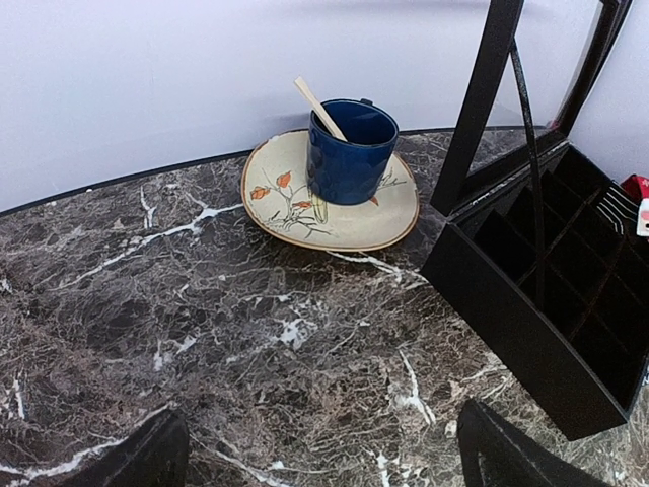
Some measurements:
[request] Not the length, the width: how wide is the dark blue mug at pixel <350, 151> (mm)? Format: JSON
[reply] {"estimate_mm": 84}
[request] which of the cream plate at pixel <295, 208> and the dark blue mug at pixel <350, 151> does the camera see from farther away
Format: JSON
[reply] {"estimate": "cream plate"}
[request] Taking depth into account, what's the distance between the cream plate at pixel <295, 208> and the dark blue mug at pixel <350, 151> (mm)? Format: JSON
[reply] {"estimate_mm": 91}
